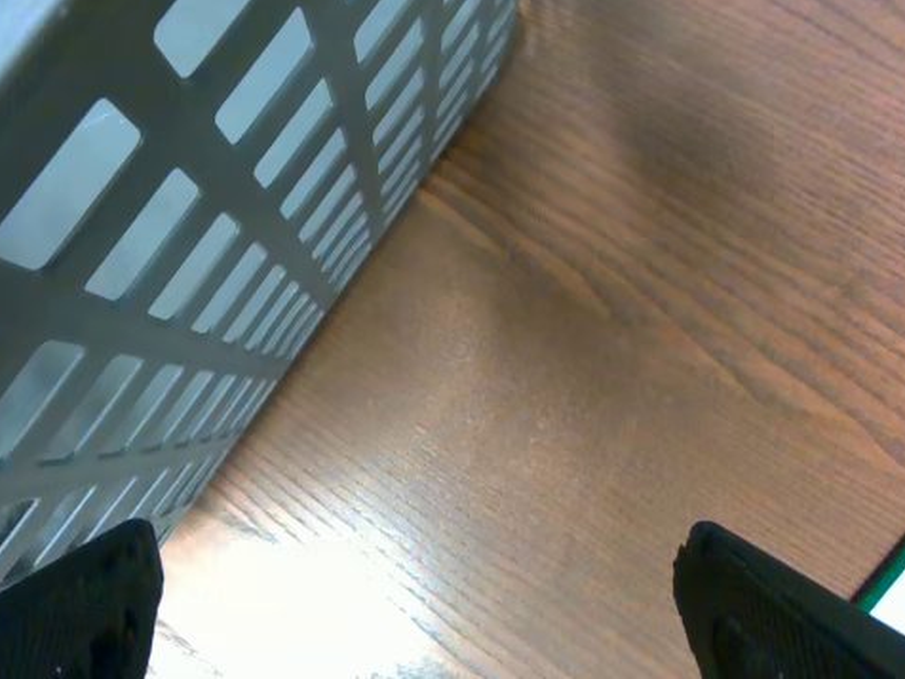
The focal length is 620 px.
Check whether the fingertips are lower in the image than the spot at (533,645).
no

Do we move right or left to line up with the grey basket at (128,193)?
left

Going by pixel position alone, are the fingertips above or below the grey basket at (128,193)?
below

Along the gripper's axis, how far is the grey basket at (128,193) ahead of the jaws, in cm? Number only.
4.3

